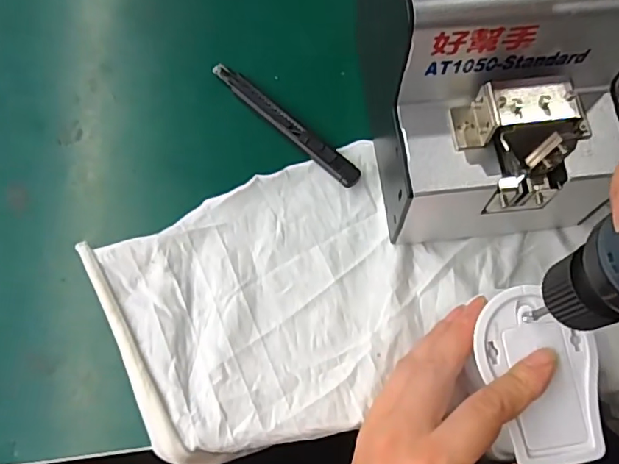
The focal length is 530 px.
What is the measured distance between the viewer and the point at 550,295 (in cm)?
22.5

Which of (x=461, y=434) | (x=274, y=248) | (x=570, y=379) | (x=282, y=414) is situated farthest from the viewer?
(x=274, y=248)

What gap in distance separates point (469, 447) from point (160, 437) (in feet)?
0.569

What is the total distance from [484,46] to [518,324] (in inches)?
5.66

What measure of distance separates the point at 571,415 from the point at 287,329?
0.164 metres

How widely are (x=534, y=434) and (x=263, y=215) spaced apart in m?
0.205

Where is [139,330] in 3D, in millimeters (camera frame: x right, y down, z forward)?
(-104, 60, 327)

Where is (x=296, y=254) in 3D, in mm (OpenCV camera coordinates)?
(-9, 15, 348)

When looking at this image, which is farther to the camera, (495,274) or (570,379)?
(495,274)

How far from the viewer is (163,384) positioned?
31.5 cm

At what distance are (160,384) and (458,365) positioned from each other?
0.566 ft

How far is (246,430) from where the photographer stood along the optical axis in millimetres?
309

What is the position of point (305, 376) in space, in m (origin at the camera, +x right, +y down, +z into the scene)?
(-0.003, 0.087, 0.319)

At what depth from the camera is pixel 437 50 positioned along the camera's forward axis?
25.3 centimetres

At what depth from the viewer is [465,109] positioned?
0.286 m

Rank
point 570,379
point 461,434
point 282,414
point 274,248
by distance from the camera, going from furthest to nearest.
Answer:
point 274,248, point 282,414, point 570,379, point 461,434

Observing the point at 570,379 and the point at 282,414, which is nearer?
the point at 570,379

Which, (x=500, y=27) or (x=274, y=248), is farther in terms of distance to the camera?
(x=274, y=248)

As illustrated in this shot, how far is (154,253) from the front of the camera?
13.51 inches

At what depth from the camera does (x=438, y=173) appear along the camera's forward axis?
0.344 m

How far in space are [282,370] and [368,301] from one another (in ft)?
0.224

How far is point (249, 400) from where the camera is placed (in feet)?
1.034

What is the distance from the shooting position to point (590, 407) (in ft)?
0.868
